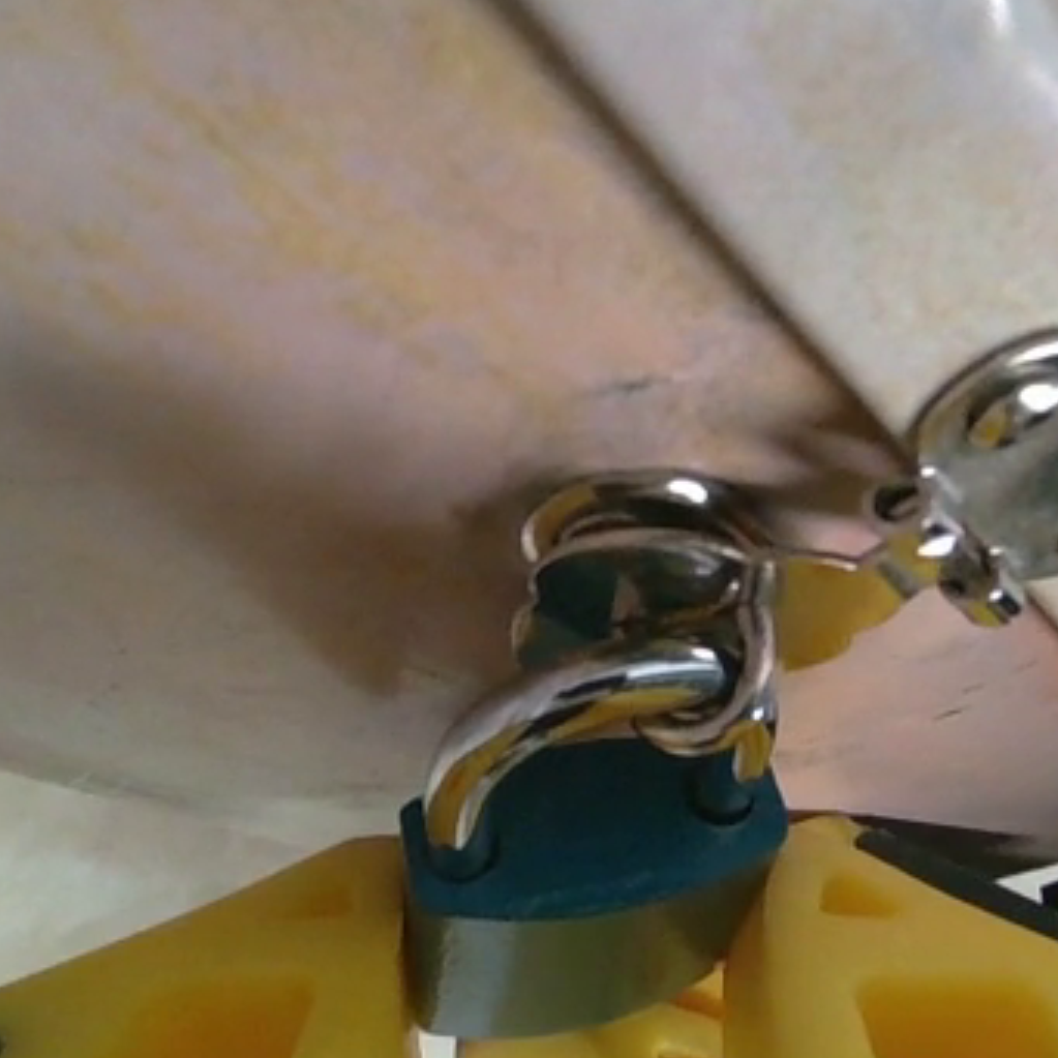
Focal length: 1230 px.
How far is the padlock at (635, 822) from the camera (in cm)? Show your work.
Real size ≈ 2.4 cm
Endpoints: (408, 898), (770, 778)
Size in pixels = √((770 − 408)² + (898 − 778)²) = 381 px
Depth = focal length × real size ÷ size in pixels = 1230 × 2.4 ÷ 381 = 7.7 cm
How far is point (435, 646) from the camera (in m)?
0.080
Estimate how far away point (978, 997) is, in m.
0.071
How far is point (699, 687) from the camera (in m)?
0.067
